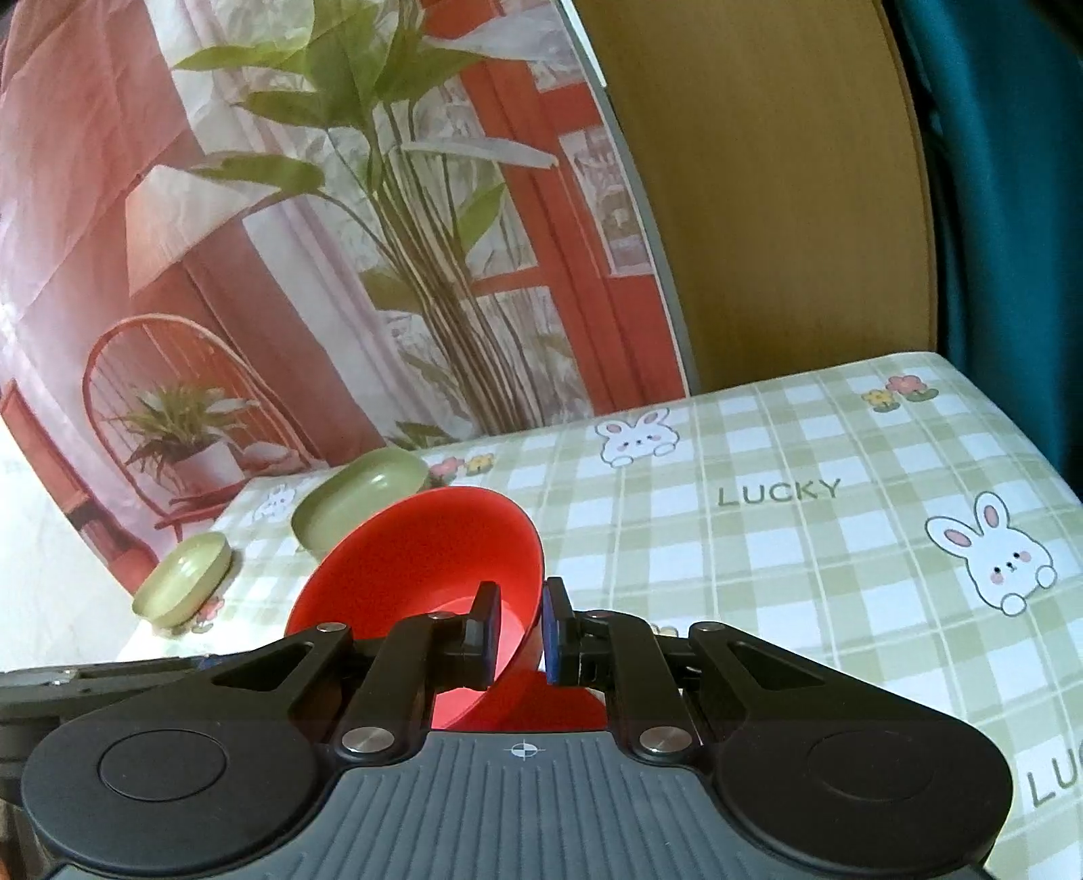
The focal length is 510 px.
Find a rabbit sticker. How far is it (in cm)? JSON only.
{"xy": [644, 438], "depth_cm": 45.3}
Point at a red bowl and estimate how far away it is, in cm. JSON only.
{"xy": [423, 557], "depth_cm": 20.6}
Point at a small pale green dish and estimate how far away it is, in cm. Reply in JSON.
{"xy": [389, 474], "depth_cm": 53.5}
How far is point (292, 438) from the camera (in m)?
0.684
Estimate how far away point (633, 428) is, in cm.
47.7
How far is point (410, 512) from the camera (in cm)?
20.2
